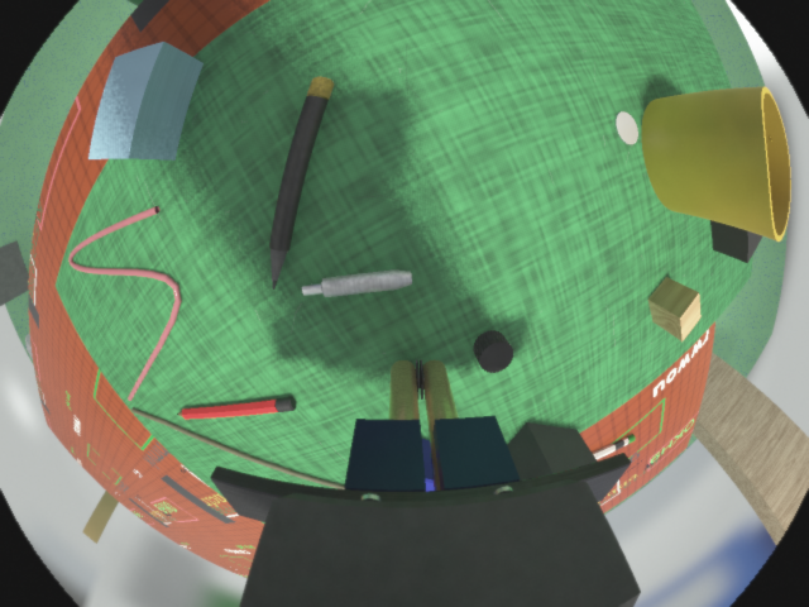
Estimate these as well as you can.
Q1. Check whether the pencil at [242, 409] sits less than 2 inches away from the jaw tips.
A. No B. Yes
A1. A

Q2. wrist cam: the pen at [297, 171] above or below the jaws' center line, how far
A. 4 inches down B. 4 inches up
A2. B

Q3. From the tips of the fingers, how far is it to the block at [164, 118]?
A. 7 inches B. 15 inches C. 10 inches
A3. A

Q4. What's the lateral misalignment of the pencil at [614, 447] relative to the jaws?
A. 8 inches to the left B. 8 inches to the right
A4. B

